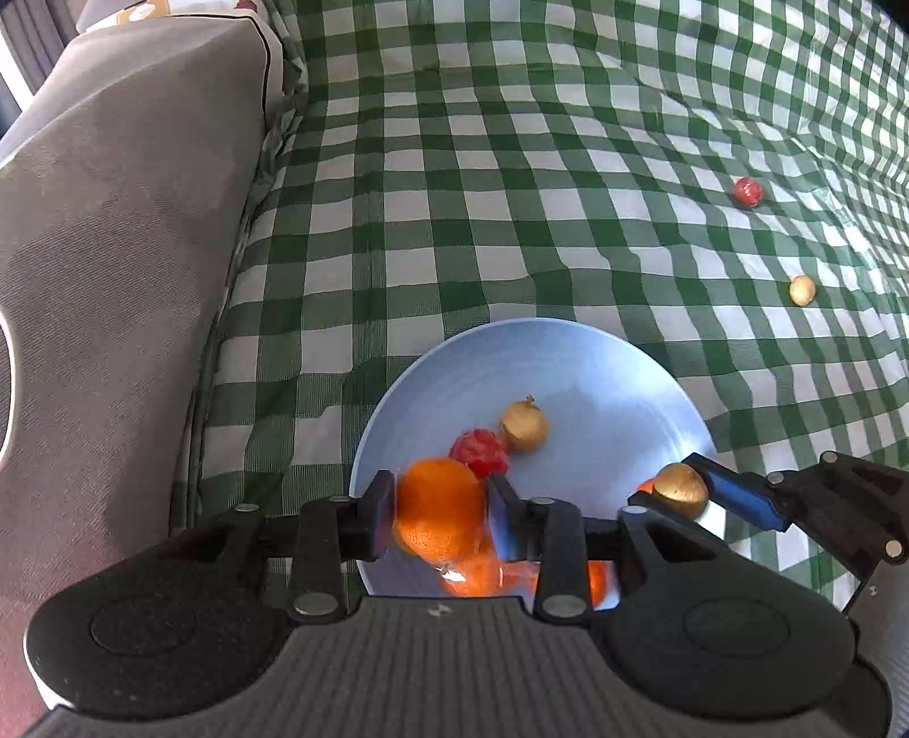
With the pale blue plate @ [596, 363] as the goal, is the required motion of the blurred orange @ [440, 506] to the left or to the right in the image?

right

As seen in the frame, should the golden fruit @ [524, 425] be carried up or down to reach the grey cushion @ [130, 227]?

up

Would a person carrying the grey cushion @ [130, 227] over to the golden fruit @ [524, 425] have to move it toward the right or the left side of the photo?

right

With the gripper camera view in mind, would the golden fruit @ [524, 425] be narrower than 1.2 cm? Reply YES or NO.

NO

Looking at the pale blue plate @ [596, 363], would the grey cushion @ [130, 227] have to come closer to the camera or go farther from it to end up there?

farther

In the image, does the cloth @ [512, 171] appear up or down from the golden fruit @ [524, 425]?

up

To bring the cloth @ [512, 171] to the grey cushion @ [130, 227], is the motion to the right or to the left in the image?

left

